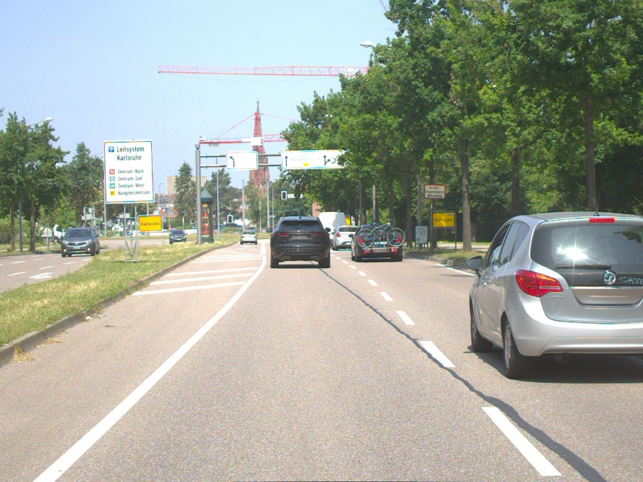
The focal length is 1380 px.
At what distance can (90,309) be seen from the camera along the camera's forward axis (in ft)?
66.3

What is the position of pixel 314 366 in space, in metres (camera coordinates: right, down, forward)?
(-0.07, 1.29, 14.29)

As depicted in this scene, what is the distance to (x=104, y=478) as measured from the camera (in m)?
8.15

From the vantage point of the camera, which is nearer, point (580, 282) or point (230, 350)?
point (580, 282)

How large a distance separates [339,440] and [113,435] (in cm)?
159

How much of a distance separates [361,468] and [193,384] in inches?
175

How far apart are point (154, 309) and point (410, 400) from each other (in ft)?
38.1

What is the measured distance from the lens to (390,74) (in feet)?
203

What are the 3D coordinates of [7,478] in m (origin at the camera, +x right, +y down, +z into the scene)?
(-1.83, 1.38, 8.08)

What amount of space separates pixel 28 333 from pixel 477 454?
26.5 ft

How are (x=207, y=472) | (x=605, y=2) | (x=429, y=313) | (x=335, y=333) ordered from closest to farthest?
(x=207, y=472), (x=335, y=333), (x=429, y=313), (x=605, y=2)

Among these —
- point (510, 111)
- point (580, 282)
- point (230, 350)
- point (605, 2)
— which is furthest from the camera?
point (510, 111)

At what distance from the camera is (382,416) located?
10624mm

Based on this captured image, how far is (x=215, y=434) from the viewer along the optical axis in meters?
9.81

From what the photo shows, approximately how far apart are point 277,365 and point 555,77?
67.1 feet

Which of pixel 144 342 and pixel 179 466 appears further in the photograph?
pixel 144 342

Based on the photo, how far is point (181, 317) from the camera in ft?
68.4

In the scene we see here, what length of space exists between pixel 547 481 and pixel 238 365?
6619mm

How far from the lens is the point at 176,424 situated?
33.4ft

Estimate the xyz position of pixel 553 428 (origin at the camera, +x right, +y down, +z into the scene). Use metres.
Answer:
(1.68, 1.35, 9.98)

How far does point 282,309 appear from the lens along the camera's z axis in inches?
910

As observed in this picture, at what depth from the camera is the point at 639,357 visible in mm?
11871

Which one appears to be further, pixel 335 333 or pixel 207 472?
pixel 335 333
